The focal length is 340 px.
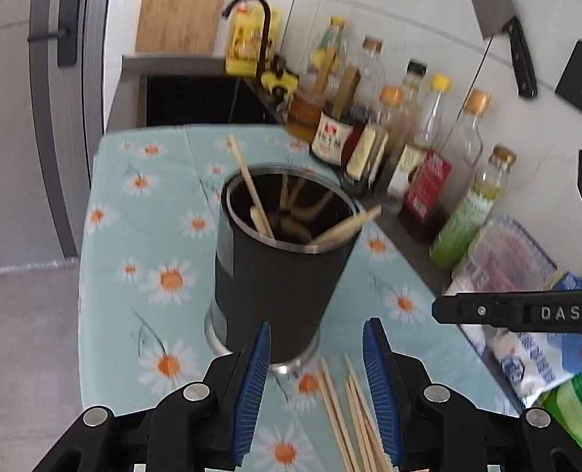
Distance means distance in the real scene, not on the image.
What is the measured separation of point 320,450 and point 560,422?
31.7 centimetres

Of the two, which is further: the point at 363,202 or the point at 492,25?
the point at 363,202

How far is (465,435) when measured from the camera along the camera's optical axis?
0.058m

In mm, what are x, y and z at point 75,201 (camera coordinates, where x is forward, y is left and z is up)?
(1172, 862, 142)

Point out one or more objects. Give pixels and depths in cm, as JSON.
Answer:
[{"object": "black metal-rimmed utensil cup", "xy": [279, 261], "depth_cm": 21.9}, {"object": "daisy-print cloth", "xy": [140, 261], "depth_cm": 38.1}, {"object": "dark sink", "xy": [201, 100], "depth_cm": 101.1}]

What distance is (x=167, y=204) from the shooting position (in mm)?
466

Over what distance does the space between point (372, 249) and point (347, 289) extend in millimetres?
96

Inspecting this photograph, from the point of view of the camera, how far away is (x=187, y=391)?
0.256ft

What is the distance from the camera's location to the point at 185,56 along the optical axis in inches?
37.73

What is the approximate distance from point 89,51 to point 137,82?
261 millimetres

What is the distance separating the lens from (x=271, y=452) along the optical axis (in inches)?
9.94

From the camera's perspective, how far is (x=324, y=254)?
0.723 feet

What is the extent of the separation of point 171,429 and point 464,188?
19.49 inches

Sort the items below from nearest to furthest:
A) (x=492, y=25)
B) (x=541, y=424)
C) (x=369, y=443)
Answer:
(x=541, y=424)
(x=369, y=443)
(x=492, y=25)

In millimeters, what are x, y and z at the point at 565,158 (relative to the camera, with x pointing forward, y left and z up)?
(327, -347, 103)

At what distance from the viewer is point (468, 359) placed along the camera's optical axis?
14.24 inches

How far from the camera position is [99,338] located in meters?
0.295
